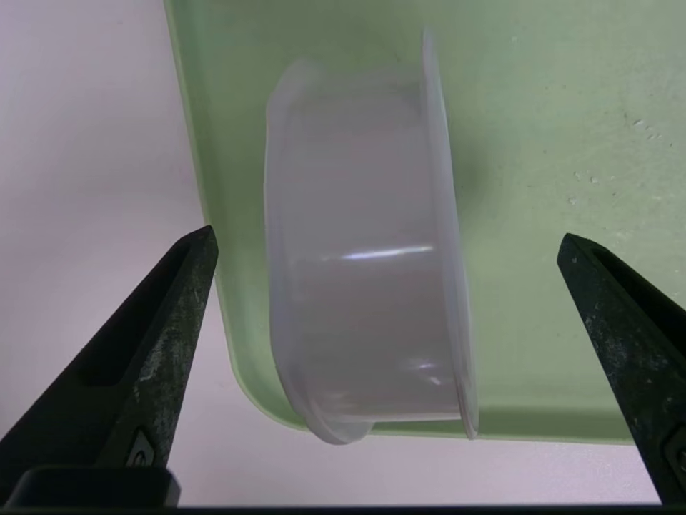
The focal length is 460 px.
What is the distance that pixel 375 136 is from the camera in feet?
0.283

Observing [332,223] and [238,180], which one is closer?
[332,223]

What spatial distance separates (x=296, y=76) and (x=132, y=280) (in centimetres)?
12.1

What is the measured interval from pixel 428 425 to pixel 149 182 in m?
0.163

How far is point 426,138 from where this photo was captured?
0.272ft

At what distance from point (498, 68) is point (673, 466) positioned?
0.430 ft

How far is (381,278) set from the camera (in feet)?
0.275

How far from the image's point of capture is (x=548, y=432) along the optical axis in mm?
192

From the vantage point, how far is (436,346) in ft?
0.284

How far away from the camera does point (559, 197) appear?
0.167 meters

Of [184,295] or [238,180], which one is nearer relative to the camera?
[184,295]

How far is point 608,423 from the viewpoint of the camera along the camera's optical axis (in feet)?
0.611

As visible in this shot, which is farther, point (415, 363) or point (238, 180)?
point (238, 180)

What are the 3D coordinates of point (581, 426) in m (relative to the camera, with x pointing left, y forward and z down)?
(-0.100, 0.189, 0.071)

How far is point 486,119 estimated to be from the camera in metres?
0.165

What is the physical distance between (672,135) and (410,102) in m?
0.121

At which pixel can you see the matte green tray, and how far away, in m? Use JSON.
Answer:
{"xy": [609, 143], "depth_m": 0.159}

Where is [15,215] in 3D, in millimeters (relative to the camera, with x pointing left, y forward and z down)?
(157, 222, -20)
